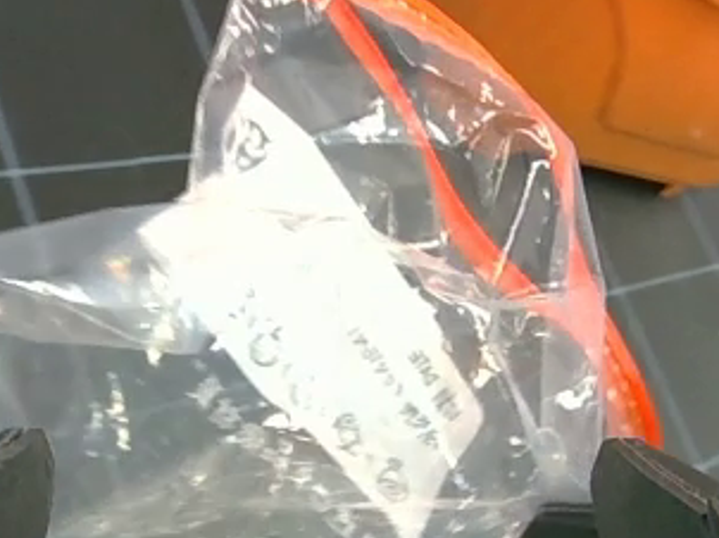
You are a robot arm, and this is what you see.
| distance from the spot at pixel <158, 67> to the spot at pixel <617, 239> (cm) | 28.4 |
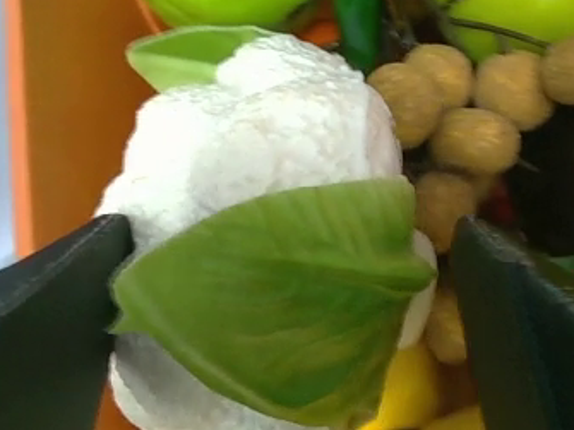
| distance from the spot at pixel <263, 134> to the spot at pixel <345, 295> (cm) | 3.5 |
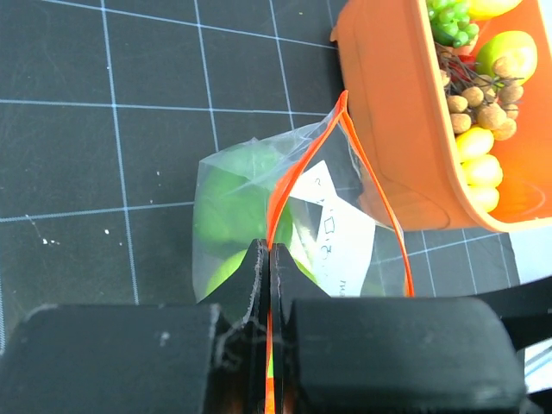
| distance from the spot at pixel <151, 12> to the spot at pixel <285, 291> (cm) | 40.5 |
